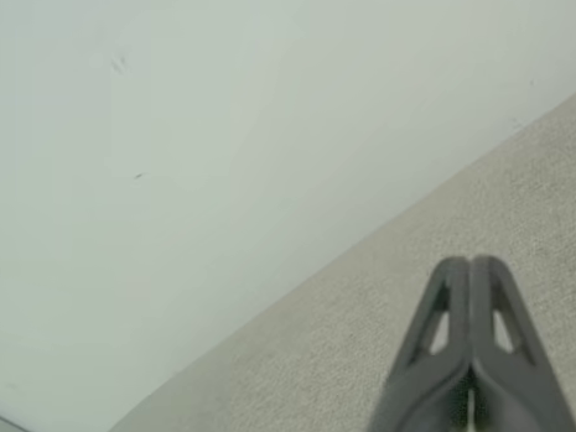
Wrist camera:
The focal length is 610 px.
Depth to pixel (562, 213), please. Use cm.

29.0 cm

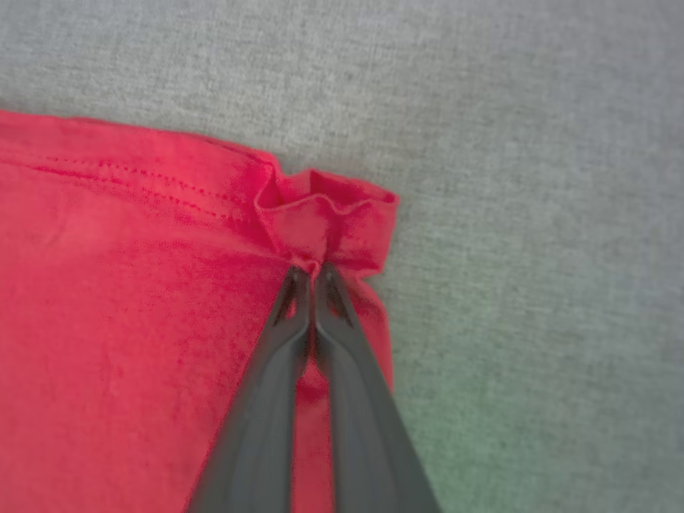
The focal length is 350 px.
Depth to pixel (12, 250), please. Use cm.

9.3 cm

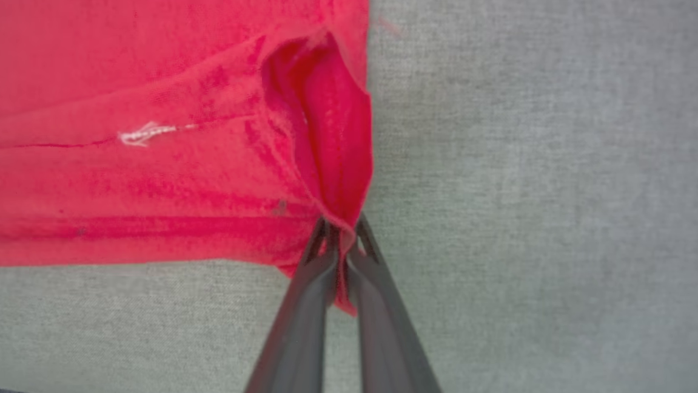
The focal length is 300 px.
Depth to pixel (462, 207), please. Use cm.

11.5 cm

